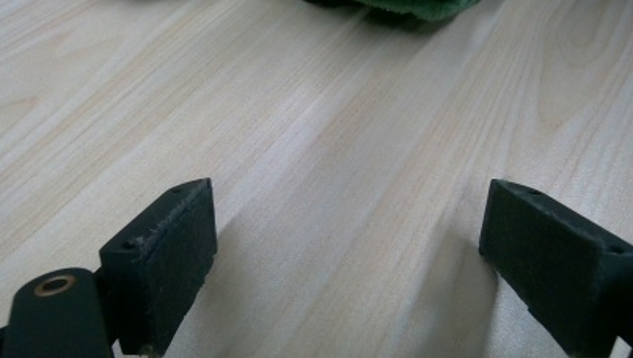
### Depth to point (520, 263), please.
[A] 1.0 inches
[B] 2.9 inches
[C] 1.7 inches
B

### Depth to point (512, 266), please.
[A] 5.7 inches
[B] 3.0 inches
B

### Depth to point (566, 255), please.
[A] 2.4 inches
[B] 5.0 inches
A

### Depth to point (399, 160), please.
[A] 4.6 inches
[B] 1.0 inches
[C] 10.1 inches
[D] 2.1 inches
A

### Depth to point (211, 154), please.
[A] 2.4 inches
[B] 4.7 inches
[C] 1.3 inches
B

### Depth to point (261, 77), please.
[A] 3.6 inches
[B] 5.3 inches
B

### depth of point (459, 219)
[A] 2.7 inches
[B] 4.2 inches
B

